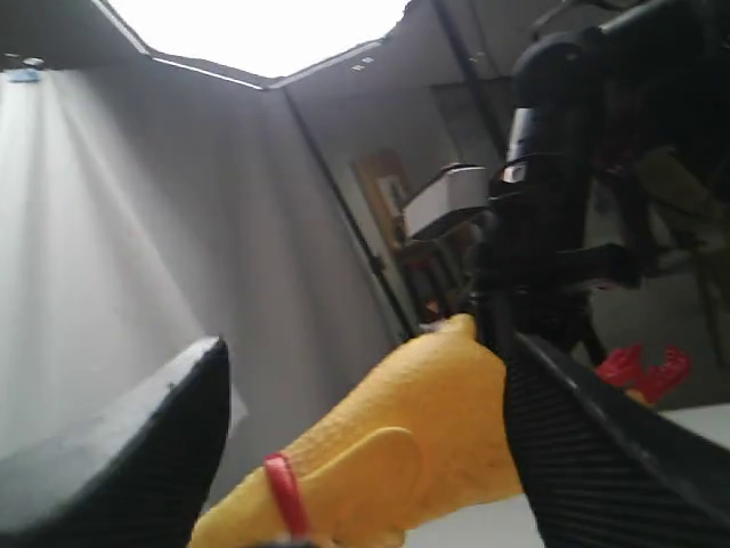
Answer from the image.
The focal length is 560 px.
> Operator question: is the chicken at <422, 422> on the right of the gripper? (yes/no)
yes
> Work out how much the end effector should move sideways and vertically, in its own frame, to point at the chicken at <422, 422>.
right by 2.3 centimetres, down by 7.7 centimetres
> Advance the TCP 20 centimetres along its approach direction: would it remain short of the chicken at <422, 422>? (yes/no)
no
